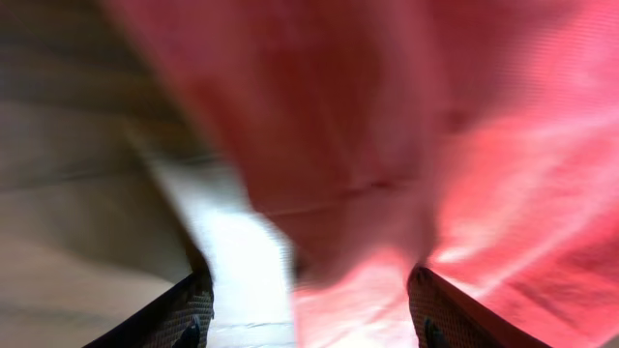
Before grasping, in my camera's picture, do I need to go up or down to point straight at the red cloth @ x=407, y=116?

Camera frame says up.

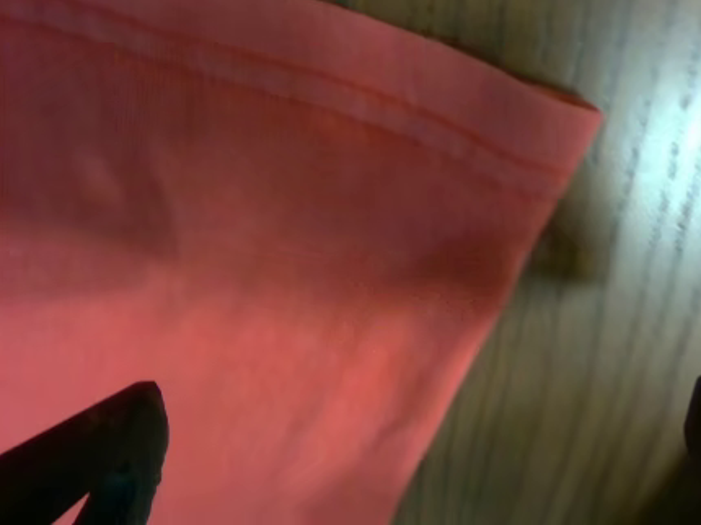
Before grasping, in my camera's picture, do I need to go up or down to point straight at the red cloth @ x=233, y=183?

Camera frame says up.

